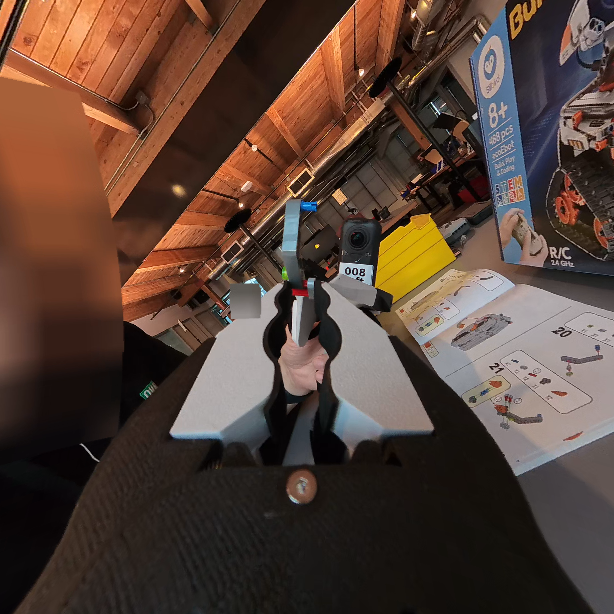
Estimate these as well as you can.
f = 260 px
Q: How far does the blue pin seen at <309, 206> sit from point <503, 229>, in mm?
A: 276 millimetres
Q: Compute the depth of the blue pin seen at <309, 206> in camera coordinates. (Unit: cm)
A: 13.5 centimetres
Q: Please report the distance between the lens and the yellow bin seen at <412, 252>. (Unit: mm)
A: 507 millimetres
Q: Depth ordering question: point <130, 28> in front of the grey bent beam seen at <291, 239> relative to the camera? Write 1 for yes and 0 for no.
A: 0
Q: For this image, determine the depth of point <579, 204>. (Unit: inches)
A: 7.6 inches
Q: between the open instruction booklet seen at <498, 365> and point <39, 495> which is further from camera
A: point <39, 495>
